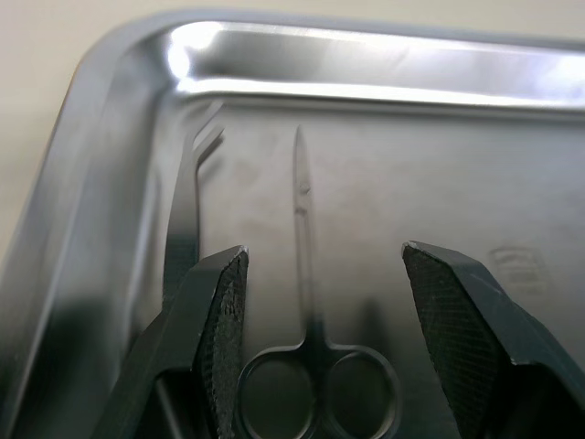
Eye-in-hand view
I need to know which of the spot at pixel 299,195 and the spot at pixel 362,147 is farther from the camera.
The spot at pixel 362,147 sits farther back.
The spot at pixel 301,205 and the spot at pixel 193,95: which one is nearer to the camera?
The spot at pixel 301,205 is in front.
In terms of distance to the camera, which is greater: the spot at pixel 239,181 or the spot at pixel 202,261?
I'd go with the spot at pixel 239,181.
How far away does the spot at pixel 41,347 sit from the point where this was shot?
The camera is 7.8 cm from the spot at pixel 41,347.
